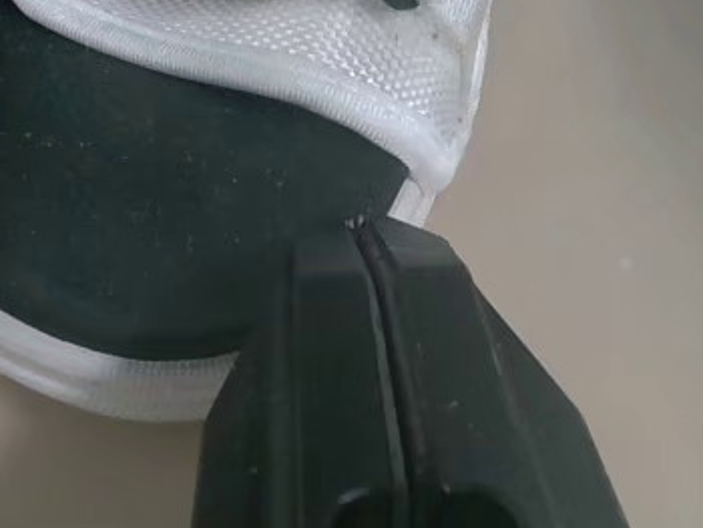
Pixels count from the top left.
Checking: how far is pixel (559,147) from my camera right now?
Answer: 0.141 m
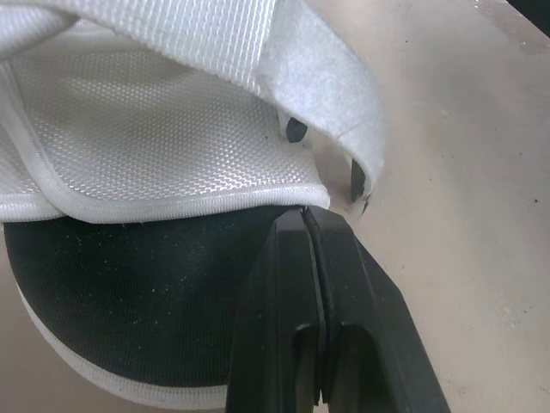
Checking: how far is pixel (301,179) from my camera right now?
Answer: 0.103 m
